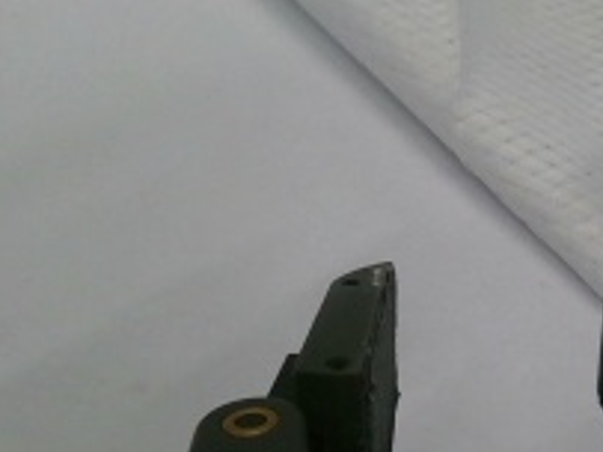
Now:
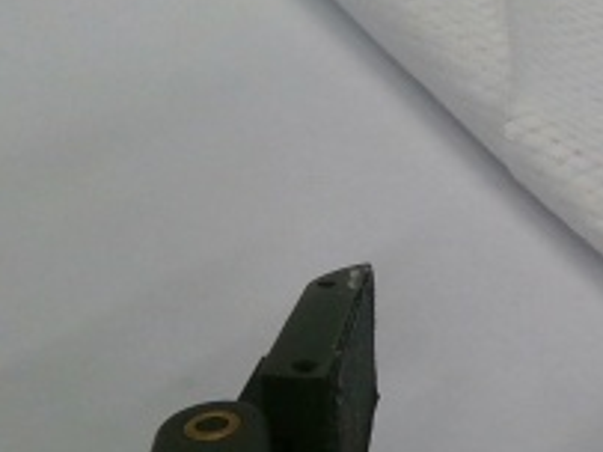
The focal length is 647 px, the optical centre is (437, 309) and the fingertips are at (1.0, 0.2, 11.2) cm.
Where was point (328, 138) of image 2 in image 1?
[302, 138]
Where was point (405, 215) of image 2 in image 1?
[381, 214]
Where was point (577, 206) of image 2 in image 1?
[535, 203]
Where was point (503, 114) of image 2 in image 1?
[452, 114]
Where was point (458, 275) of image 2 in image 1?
[432, 273]
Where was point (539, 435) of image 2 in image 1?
[514, 433]
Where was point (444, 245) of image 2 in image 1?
[417, 243]
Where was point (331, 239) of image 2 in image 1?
[319, 239]
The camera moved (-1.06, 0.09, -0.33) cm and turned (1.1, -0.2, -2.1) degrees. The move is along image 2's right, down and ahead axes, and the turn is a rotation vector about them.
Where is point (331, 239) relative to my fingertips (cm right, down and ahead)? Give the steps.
Same point in image 1: (319, 239)
Lens distortion: small
With the camera's turn undone = (319, 239) rotated by (-1.1, 0.2, 2.1) degrees = (324, 247)
Disparity in y = 247 - 239 = 8 px, too small to triangulate
Estimated depth: about 18.0 cm
Right of the camera = (x - centre x) * depth / focal length = (331 - 437) * 18.0 / 647 = -2.9 cm
Down from the camera = (y - centre y) * depth / focal length = (239 - 309) * 18.0 / 647 = -1.9 cm
From the fingertips = (right, down, depth) - fingertips = (-2.9, -1.9, 18.0) - (1.0, 0.2, 11.2) = (-3.9, -2.1, 6.8) cm
Between the fingers? no
